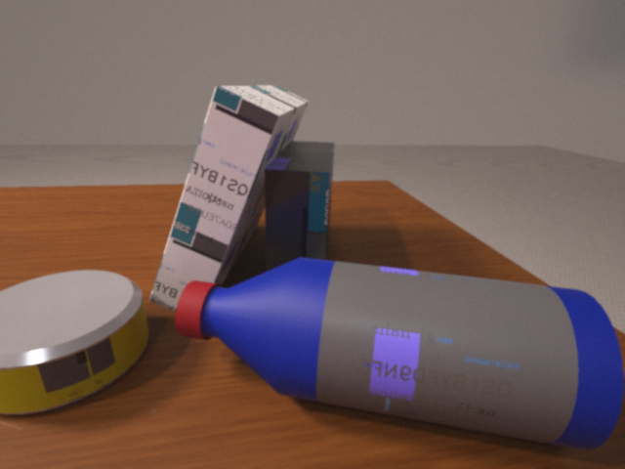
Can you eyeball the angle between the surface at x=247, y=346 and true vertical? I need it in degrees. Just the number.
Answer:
5
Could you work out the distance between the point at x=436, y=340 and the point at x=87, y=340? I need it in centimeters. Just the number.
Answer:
15.8
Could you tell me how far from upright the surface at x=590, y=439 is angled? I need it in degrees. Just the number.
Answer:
15
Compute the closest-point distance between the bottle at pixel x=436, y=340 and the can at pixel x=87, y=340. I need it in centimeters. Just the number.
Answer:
2.8
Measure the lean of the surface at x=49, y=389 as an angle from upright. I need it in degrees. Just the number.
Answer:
0
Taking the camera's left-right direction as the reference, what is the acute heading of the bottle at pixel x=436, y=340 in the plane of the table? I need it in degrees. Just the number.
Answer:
11
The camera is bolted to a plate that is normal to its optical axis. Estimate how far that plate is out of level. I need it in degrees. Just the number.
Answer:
67
